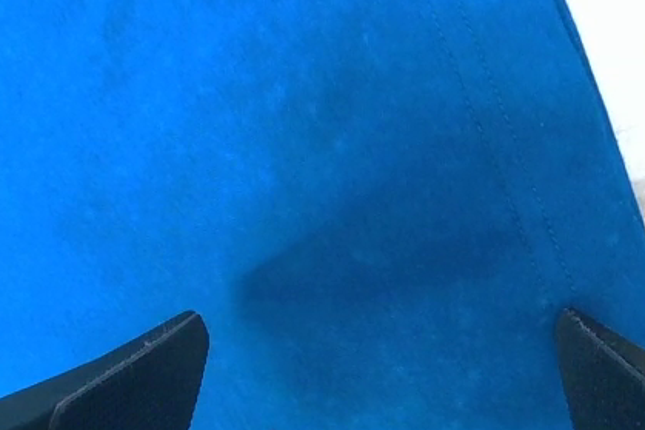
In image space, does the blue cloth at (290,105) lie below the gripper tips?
no
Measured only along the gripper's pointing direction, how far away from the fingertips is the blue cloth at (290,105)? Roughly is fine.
0.04m
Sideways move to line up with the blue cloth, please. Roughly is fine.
0.02m to the left
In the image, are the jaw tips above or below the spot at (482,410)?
above
